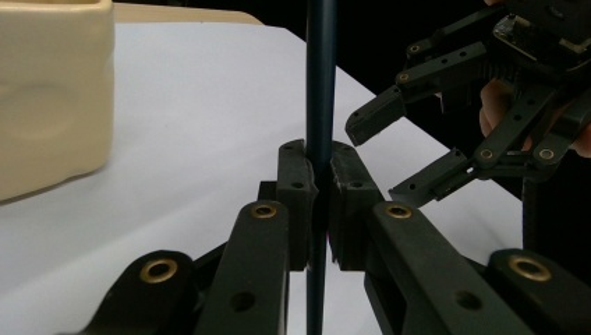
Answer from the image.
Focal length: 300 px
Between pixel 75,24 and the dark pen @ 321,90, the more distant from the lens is pixel 75,24.
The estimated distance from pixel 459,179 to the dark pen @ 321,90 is ten centimetres.
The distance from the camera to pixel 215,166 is twenty-five centimetres.
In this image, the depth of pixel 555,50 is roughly fifteen centimetres.
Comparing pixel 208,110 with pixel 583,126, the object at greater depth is pixel 208,110.
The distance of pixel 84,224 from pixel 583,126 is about twenty-seven centimetres.
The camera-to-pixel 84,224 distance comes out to eighteen centimetres.
